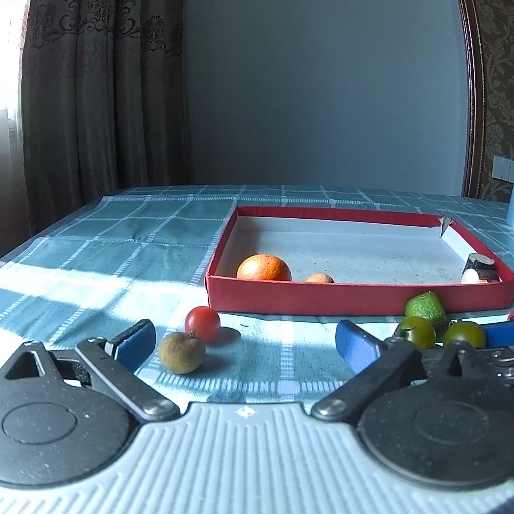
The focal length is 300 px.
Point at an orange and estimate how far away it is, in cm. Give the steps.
Location: (261, 266)
Edge pixels: (239, 266), (288, 268)
Apparent span = sqrt((288 - 239)**2 + (268 - 266)**2) = 49 px
Real span ~ 3.9 cm
Depth = focal length * real span / apparent span = 300 * 3.9 / 49 = 23.9 cm
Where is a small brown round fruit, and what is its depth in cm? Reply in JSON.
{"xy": [182, 352], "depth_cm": 17.0}
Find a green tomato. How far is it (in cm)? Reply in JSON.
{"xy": [414, 329], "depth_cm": 16.8}
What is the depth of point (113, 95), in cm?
84.5
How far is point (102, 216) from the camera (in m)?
0.490
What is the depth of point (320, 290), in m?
0.217
